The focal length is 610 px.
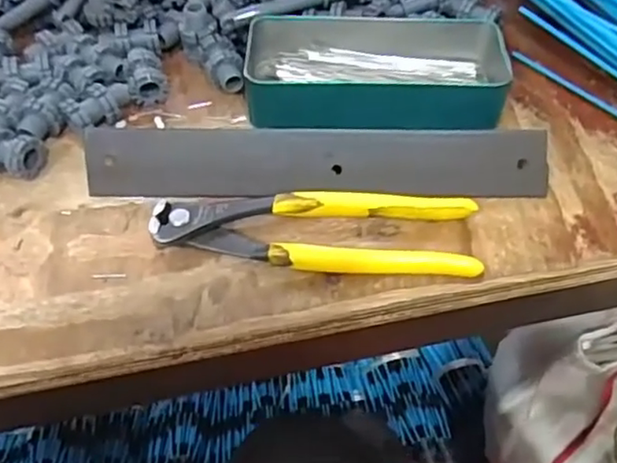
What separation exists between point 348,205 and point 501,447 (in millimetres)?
516

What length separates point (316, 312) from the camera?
0.963 feet

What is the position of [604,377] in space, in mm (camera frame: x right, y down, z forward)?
(282, 140, 578)

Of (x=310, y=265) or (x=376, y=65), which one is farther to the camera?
(x=376, y=65)

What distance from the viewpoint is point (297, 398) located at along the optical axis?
0.899 meters

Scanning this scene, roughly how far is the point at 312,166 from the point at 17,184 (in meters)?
0.166

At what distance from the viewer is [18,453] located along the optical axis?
823 mm

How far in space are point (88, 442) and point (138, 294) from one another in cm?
62.2

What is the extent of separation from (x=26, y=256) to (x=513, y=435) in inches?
22.46

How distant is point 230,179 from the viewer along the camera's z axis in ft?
1.110

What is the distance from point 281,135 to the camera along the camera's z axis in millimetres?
333

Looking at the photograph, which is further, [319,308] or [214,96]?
[214,96]

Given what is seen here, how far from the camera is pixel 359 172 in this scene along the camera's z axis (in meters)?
0.336

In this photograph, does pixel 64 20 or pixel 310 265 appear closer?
pixel 310 265

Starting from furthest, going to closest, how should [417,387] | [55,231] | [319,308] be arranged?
[417,387] → [55,231] → [319,308]

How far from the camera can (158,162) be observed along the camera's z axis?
0.339 metres

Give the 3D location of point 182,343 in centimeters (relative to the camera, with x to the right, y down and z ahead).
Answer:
(-5.9, 5.2, 28.9)

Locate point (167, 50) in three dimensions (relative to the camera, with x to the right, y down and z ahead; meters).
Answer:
(-0.095, -0.122, 0.416)

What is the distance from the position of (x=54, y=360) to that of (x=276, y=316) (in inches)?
4.01

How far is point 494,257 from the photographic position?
0.313 meters

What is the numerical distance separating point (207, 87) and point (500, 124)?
187mm

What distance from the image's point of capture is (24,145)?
338mm

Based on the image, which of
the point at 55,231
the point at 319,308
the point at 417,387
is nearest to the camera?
the point at 319,308
